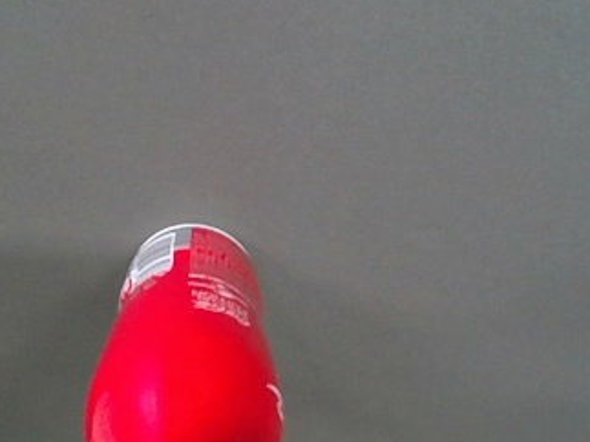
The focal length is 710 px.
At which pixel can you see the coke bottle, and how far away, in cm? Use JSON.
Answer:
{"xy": [183, 435], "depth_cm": 14.8}

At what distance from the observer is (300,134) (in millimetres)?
271

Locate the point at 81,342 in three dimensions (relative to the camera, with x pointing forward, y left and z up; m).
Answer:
(0.278, 0.087, -0.049)

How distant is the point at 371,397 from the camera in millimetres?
301

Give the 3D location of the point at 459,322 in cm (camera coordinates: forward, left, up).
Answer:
(29.9, -6.9, -4.3)

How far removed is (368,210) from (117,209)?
9.8 centimetres

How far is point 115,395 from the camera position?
0.521 feet

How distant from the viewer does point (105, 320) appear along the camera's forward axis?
0.277m

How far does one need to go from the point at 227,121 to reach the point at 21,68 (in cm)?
7.7

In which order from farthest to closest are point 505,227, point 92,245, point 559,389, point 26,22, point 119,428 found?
point 559,389, point 505,227, point 92,245, point 26,22, point 119,428

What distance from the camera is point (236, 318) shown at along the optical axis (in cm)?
19.5

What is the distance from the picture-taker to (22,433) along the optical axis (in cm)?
28.3

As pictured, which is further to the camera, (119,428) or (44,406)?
(44,406)

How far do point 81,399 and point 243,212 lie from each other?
103 millimetres

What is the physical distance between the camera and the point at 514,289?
0.298 m

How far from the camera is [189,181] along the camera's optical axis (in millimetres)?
269

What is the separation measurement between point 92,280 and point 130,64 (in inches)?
3.31

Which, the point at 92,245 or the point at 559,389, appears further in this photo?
the point at 559,389
